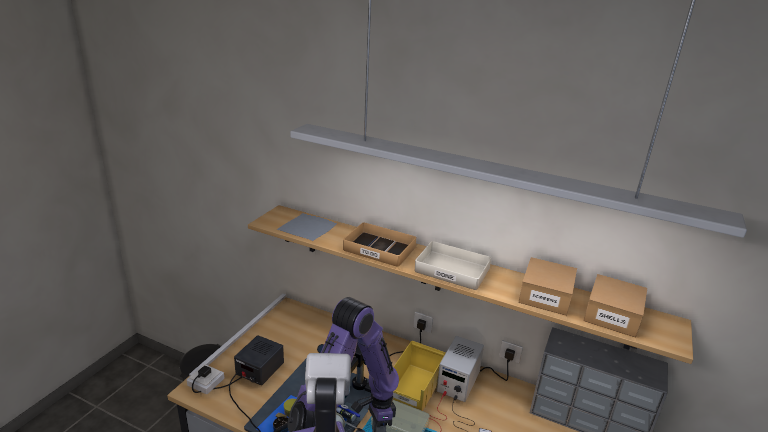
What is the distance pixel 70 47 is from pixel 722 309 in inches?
113.89

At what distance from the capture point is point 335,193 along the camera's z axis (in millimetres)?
2239

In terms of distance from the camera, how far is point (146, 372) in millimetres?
3141

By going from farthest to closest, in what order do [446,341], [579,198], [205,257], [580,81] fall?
[205,257] > [446,341] > [580,81] > [579,198]

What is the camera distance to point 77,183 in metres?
2.726

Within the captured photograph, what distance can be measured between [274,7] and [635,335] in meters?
1.700

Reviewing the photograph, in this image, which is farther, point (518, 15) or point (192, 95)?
point (192, 95)

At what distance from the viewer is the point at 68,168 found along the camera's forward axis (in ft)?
8.730

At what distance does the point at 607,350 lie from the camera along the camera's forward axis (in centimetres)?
192.2

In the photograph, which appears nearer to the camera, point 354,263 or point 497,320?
point 497,320

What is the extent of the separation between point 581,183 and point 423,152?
0.462m

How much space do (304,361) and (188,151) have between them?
1.120 m

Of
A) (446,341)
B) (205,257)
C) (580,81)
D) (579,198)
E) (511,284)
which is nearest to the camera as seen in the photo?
(579,198)

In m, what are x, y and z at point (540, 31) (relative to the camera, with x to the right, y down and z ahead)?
(0.479, -0.565, 1.649)

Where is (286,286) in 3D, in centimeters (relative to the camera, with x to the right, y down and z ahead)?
(-46.9, 33.9, 258.9)

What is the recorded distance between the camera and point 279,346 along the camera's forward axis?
7.044ft

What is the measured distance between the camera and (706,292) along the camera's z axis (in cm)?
173.7

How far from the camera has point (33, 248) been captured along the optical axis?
2.596 metres

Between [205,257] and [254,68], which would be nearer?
[254,68]

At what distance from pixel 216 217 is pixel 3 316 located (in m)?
1.091

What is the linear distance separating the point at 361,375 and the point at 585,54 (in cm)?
137.4

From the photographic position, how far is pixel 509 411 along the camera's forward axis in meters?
2.037

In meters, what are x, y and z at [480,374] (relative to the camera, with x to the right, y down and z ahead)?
(0.395, 0.650, 2.206)
